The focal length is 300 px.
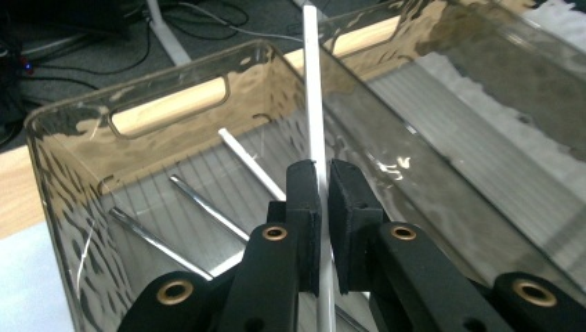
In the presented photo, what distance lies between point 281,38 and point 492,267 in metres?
1.468

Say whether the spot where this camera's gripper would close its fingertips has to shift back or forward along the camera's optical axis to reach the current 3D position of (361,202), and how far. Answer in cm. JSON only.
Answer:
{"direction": "back", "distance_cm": 3.4}

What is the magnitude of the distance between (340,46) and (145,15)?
1491 mm

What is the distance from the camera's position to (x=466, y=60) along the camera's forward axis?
0.288 metres

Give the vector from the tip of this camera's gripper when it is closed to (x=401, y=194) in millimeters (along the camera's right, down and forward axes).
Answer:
(47, 7, 43)

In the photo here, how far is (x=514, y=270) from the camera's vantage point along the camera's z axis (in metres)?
0.157

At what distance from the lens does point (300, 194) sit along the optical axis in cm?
8.6

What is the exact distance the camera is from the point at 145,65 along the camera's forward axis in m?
1.265

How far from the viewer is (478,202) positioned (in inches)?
6.25

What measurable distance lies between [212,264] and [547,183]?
0.285 m

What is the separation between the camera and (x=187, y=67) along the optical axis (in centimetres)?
19.7

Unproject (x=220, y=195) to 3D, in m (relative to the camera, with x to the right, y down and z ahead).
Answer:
(-0.055, 0.022, 0.227)

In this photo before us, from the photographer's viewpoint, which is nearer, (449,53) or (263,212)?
(263,212)

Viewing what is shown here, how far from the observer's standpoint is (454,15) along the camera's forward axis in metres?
0.279

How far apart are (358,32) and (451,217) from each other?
181 mm

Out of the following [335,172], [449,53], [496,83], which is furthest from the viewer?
[449,53]

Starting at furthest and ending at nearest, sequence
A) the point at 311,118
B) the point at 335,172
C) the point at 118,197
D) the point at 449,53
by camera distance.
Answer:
the point at 449,53
the point at 118,197
the point at 311,118
the point at 335,172

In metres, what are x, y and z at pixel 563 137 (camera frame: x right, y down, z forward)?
(0.222, -0.024, 0.245)

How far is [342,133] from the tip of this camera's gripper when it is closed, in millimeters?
75

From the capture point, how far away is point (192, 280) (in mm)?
59

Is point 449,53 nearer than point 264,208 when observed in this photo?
No

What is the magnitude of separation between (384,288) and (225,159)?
194 millimetres

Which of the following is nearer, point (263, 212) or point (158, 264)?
point (158, 264)

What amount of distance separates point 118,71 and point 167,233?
1.289 m

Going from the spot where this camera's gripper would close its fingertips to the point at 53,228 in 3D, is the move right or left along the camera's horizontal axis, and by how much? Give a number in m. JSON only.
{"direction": "left", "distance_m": 0.116}

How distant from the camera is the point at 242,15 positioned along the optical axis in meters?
1.535

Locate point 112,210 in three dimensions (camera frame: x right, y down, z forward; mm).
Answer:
(-127, 31, 209)
